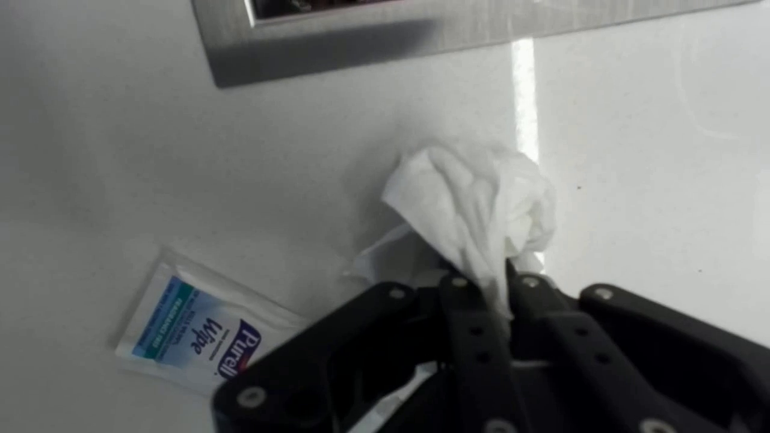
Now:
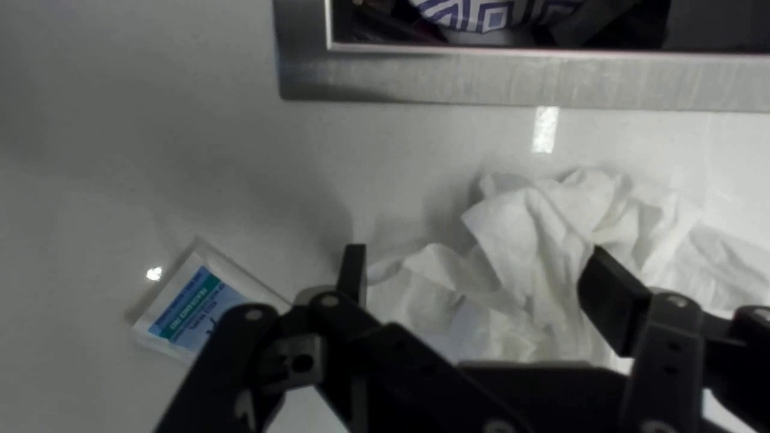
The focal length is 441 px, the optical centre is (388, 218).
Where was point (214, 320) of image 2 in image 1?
[196, 330]
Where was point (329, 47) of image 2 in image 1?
[253, 26]
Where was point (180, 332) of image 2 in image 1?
[165, 350]
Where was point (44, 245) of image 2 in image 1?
[11, 282]
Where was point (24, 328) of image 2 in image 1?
[9, 373]
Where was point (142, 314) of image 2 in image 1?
[122, 337]
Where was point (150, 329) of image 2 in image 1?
[134, 351]
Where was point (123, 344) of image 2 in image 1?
[110, 372]
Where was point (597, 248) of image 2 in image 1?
moved
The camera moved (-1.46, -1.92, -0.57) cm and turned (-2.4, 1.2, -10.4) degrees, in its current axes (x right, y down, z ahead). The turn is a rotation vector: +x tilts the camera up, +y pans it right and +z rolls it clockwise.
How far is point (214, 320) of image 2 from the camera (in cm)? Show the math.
Same point in image 1: (196, 330)
Lens distortion: small
With the camera's turn undone = (196, 330) rotated by (2.4, -1.2, 10.4) degrees = (171, 274)
Disparity in y = 274 − 320 = -46 px
Pixels from centre = 274 − 218 = 56 px
Depth = (focal length × move down − pixels from centre × move ahead) ÷ disparity = (441 × (-1.92) − 56 × (-0.57)) ÷ (-46) = (-846.72 − (-31.92)) ÷ (-46) = -814.8 ÷ (-46) = 17.7 cm
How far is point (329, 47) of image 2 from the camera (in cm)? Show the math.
Same point in image 1: (253, 26)
Lens distortion: small
With the camera's turn undone = (253, 26) rotated by (2.4, -1.2, 10.4) degrees = (280, -20)
Disparity in y = -20 − 47 = -67 px
Pixels from centre = -20 − 218 = -238 px
Depth = (focal length × move down − pixels from centre × move ahead) ÷ disparity = (441 × (-1.92) − (-238) × (-0.57)) ÷ (-67) = (-846.72 − 135.66) ÷ (-67) = -982.38 ÷ (-67) = 14.7 cm
